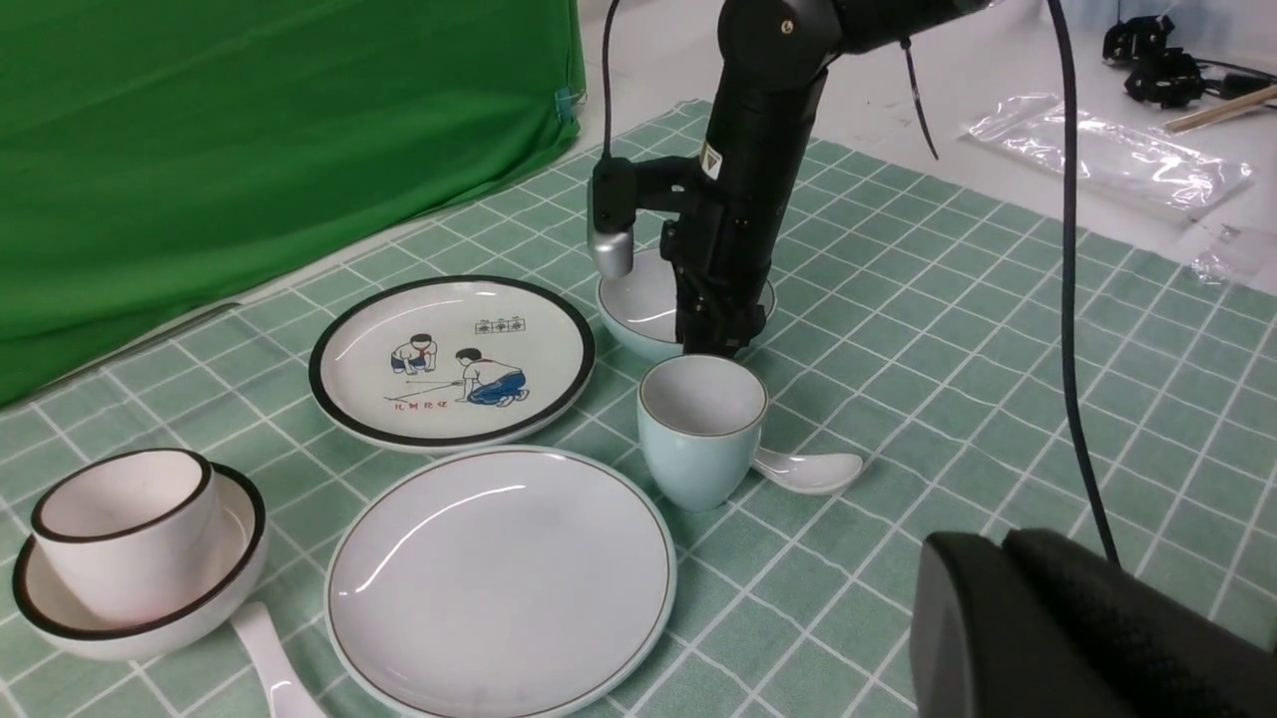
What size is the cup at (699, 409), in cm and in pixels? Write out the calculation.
Real size ≈ 9.0 cm
Endpoints: (680, 507), (711, 356)
Size in pixels = √((711 - 680)² + (507 - 356)²) = 154 px
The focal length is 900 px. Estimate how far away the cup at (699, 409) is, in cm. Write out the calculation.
Distance = focal length · real size / size in pixels = 900 · 9.0 / 154 = 52.6 cm
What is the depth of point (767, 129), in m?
0.481
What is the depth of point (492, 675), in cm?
44.0
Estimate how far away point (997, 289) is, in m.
0.734
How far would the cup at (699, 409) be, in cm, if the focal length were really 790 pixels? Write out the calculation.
Distance = focal length · real size / size in pixels = 790 · 9.0 / 154 = 46.2 cm
